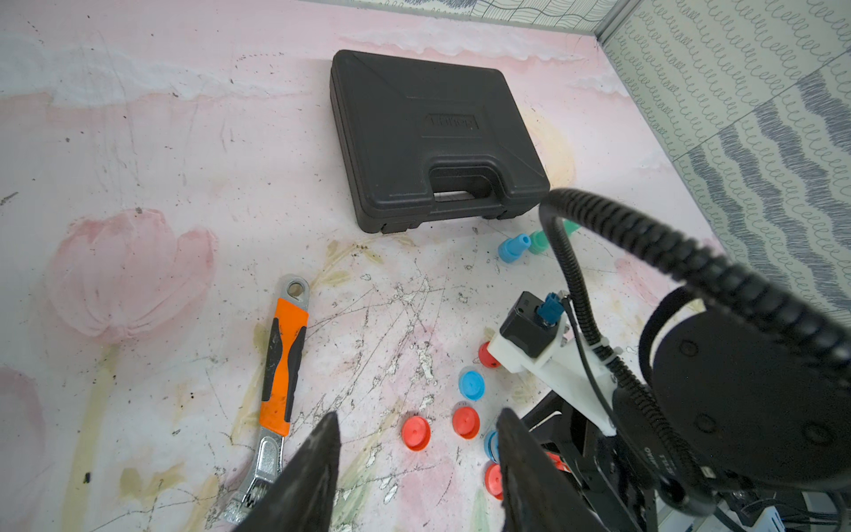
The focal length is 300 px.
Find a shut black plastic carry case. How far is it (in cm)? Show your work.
Position in the image: (433, 133)
Endpoints: (430, 61), (449, 219)
Size in the image = sqrt((449 - 430)**2 + (219 - 61)**2) = 159 px
Actual size ~ 18.5 cm
Distance = focal length * actual size / size in the image = 300 * 18.5 / 159 = 34.9 cm
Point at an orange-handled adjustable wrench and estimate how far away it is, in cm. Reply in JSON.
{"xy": [280, 369], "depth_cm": 24.5}
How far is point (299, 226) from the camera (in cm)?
30.5
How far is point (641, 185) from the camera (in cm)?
54.3
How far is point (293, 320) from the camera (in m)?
0.26
